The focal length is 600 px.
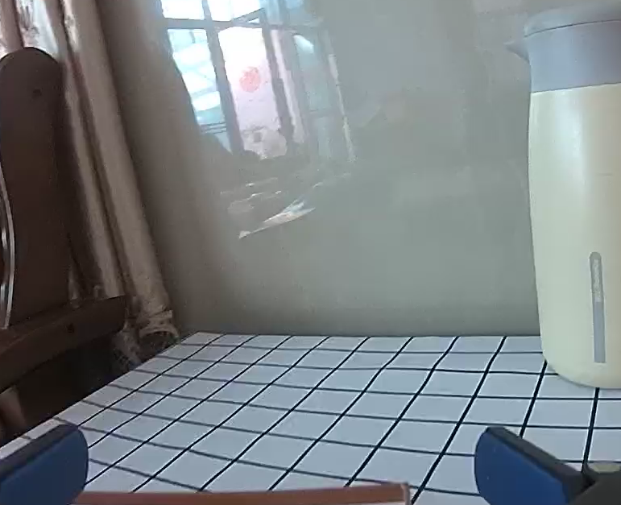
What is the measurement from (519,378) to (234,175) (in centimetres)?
39.6

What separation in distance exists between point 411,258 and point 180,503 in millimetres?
375

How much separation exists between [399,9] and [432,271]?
0.261 m

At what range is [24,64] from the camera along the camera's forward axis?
0.663 metres

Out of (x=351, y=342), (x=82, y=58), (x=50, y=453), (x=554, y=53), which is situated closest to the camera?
(x=50, y=453)

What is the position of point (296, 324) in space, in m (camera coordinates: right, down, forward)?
(-0.016, 0.083, 0.693)

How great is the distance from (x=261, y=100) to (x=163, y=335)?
1.073 ft

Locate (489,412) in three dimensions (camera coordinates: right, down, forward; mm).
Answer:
(128, 113, 405)

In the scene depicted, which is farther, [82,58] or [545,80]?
[82,58]

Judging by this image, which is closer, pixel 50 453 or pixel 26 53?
pixel 50 453

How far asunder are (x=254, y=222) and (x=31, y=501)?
1.979 ft

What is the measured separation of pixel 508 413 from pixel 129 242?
0.517 metres

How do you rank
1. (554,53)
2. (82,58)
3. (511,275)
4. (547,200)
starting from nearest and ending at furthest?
(554,53)
(547,200)
(511,275)
(82,58)

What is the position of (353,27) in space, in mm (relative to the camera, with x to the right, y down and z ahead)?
(44, -226, 574)

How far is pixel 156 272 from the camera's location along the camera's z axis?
758 mm

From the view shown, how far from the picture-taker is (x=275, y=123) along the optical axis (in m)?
0.645

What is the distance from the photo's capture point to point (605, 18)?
347 millimetres

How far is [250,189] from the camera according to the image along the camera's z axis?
683 millimetres

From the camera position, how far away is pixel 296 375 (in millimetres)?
540

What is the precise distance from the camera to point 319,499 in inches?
10.89

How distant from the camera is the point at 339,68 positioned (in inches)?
23.33

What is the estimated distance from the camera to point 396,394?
465mm

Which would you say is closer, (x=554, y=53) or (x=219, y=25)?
(x=554, y=53)
